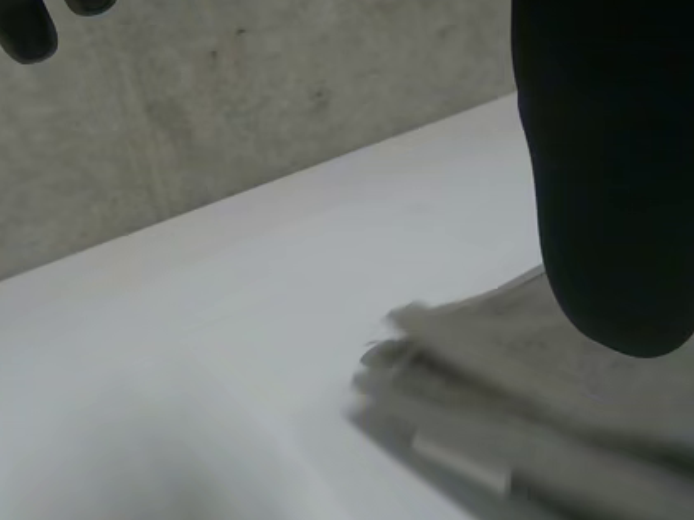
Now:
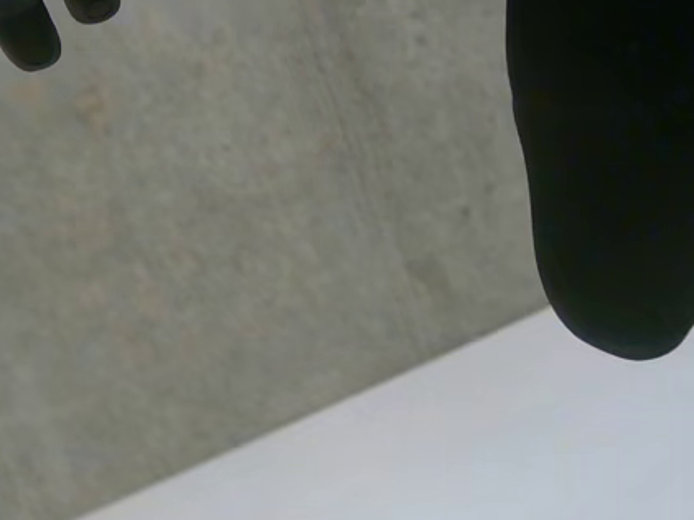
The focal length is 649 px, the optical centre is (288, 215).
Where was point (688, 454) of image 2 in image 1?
[405, 248]
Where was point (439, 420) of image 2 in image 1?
[164, 258]
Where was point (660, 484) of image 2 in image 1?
[374, 273]
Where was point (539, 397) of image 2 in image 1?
[273, 229]
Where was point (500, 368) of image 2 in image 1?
[239, 215]
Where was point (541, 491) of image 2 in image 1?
[255, 295]
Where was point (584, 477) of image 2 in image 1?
[301, 278]
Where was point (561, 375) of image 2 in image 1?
[298, 212]
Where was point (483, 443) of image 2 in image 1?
[205, 268]
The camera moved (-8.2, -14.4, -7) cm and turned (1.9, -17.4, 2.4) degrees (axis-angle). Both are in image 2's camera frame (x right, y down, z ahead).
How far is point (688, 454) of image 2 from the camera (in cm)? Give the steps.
Match in image 1: (405, 248)
Lens distortion: small
Corrected for the turn = (405, 248) rotated by (-1.9, 17.4, -2.4) degrees = (630, 265)
Parallax in y = 265 - 454 = -189 px
Pixels from centre = 265 - 215 = 50 px
Depth = (focal length * move down - pixels from centre * move ahead) / parallax = (649 * (-14.4) - 50 * (-7)) / (-189) = (-9345.6 - (-350)) / (-189) = -8995.6 / (-189) = 47.6 cm
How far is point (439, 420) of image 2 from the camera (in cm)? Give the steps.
Match in image 1: (164, 258)
Lens distortion: small
Corrected for the turn = (164, 258) rotated by (-1.9, 17.4, -2.4) degrees = (365, 280)
Parallax in y = 280 - 420 = -140 px
Pixels from centre = 280 - 215 = 65 px
Depth = (focal length * move down - pixels from centre * move ahead) / parallax = (649 * (-14.4) - 65 * (-7)) / (-140) = (-9345.6 - (-455)) / (-140) = -8890.6 / (-140) = 63.5 cm
